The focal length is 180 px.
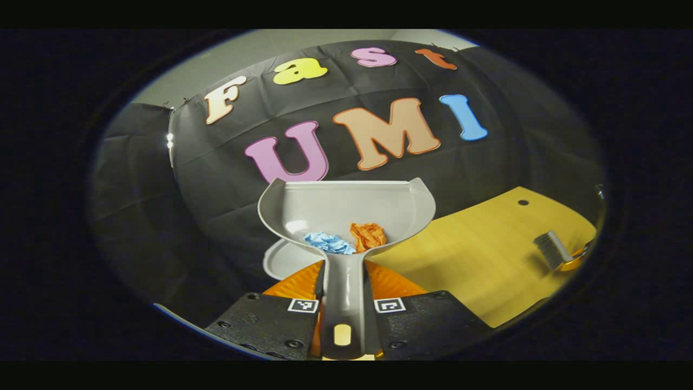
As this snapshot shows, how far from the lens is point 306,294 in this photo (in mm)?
82

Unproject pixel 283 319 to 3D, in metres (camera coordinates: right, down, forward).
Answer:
(-0.026, 0.059, 0.051)

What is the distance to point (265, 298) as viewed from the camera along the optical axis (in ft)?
0.214

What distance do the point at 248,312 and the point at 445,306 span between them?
3.58 inches

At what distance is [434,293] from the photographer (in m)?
0.068

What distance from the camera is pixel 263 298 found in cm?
6.5

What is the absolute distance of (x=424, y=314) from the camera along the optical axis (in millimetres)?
52

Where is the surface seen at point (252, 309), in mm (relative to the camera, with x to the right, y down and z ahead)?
(-44, 60, 54)

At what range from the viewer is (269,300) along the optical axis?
0.211ft

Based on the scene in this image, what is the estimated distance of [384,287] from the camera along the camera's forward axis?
0.090 metres

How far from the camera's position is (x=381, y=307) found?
6.3 centimetres

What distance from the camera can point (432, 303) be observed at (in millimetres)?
60

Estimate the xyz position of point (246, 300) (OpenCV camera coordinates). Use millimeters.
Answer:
(-51, 60, 61)
